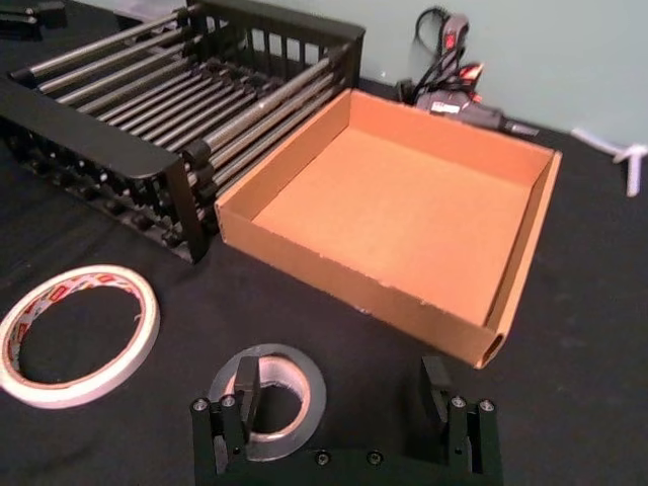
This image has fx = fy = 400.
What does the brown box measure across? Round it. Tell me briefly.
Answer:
Something like 0.20 meters.
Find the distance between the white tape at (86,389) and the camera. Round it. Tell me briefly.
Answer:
Around 0.21 meters.
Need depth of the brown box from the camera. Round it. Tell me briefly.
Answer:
0.33 meters.
